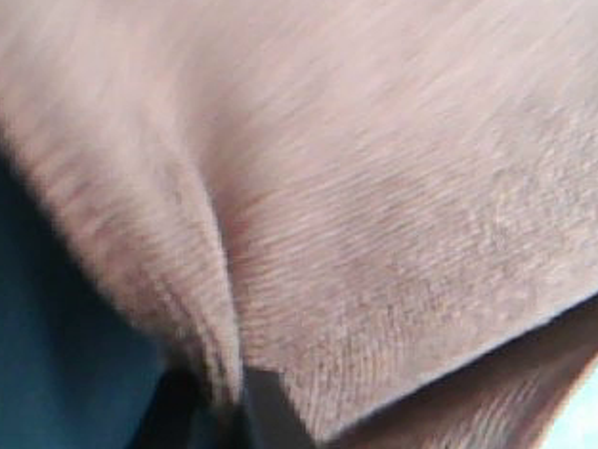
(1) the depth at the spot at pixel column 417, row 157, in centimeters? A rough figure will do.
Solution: Depth: 21 centimeters.
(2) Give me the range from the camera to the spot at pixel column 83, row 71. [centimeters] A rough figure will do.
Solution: Maybe 16 centimeters.
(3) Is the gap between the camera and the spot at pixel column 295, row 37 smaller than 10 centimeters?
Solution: no
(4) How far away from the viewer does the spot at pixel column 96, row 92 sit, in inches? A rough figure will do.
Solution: About 6 inches from the camera.
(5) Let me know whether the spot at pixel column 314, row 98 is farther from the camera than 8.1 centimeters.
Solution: yes
